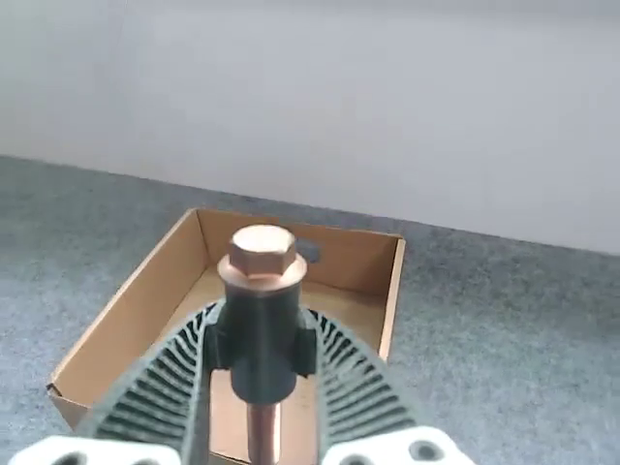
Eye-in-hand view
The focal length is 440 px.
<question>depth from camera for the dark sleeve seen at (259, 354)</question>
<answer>Approximately 110 millimetres.</answer>
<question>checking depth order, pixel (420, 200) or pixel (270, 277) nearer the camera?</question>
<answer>Pixel (270, 277).</answer>
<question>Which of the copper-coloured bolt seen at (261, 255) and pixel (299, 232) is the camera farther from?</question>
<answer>Pixel (299, 232).</answer>
